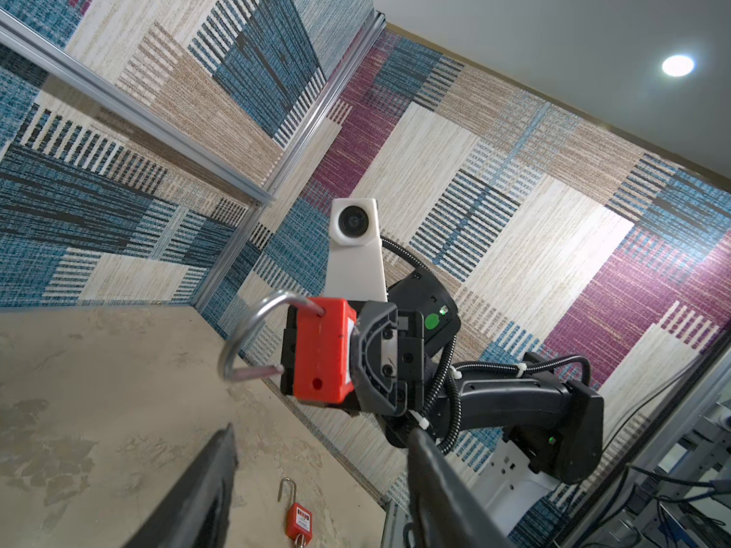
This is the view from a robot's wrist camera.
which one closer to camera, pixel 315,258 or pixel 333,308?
pixel 333,308
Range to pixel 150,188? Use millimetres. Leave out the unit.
605
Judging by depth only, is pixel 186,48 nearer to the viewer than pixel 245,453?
yes
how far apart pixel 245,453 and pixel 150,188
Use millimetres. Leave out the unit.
525
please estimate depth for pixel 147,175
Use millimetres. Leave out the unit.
583
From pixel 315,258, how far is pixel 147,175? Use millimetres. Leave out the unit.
447
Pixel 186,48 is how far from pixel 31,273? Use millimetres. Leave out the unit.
458
